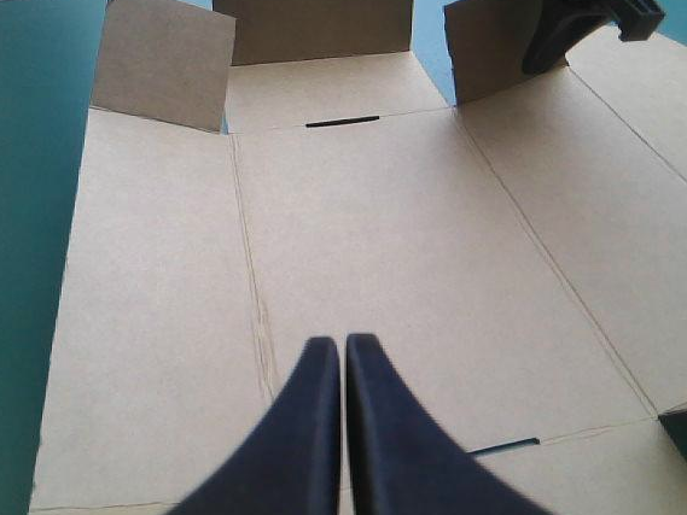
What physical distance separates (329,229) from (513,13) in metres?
0.240

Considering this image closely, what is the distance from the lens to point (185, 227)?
39.4cm

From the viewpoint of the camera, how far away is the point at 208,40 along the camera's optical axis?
0.444m

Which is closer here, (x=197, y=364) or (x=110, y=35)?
(x=197, y=364)

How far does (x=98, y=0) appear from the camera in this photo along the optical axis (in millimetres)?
643

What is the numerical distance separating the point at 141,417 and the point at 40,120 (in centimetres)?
30.2

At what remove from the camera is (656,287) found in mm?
360

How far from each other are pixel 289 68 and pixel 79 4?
27.5cm

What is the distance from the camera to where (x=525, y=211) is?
0.406 meters

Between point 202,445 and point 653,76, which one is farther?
point 653,76

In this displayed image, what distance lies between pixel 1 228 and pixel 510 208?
1.111 feet

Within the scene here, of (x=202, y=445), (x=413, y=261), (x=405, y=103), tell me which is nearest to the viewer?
(x=202, y=445)

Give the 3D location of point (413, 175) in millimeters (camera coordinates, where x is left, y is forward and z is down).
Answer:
(-51, 434, -60)

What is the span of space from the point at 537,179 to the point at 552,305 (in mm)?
118

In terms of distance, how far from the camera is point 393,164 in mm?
443

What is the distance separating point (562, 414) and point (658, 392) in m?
0.053

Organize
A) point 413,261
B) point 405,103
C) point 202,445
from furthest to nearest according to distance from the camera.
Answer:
1. point 405,103
2. point 413,261
3. point 202,445

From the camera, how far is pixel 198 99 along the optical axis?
45.7 cm

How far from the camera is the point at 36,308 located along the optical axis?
0.348 meters

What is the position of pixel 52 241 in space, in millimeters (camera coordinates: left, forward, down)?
(187, 385, -10)

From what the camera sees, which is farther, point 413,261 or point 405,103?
point 405,103

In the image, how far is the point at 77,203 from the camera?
0.409m

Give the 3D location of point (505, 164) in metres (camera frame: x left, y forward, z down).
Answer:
(-0.120, 0.442, -0.069)
